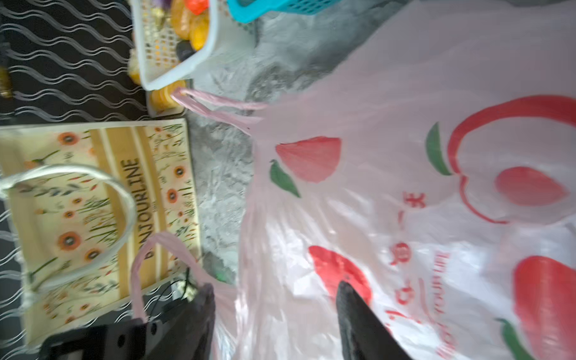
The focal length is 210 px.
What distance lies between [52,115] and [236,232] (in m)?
0.514

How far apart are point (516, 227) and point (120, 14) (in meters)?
0.877

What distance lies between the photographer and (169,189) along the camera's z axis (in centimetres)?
47.7

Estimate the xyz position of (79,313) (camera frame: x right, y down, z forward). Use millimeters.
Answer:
(-373, 223, 363)

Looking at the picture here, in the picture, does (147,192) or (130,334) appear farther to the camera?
(147,192)

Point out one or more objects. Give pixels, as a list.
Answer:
- loop handle (154, 249)

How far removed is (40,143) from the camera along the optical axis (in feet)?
1.107

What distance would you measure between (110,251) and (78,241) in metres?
0.052

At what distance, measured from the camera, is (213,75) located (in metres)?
0.420

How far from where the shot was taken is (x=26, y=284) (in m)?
0.283

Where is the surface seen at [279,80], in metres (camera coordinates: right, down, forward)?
(-0.015, -0.142, 0.319)

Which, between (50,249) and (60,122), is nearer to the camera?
(50,249)

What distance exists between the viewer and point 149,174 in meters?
0.440

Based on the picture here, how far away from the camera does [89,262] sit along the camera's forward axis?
33.7 centimetres

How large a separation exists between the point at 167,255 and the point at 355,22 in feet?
1.766

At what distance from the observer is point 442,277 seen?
145mm

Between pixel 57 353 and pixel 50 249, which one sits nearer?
pixel 57 353

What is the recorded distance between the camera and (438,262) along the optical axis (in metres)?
0.145
